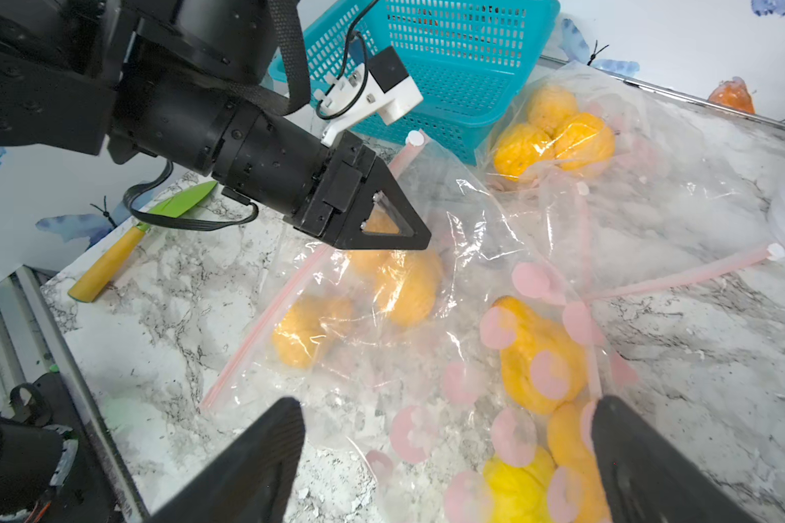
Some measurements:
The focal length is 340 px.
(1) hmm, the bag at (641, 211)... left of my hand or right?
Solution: Right for the bag at (641, 211).
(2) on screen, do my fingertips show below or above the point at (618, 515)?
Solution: In the picture, the fingertips are above the point at (618, 515).
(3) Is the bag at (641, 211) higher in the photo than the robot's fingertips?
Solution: Yes.
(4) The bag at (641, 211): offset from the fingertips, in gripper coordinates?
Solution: Move 23.0 centimeters to the right, 7.6 centimeters down and 29.7 centimeters forward.
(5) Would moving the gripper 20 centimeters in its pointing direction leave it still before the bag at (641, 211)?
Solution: yes
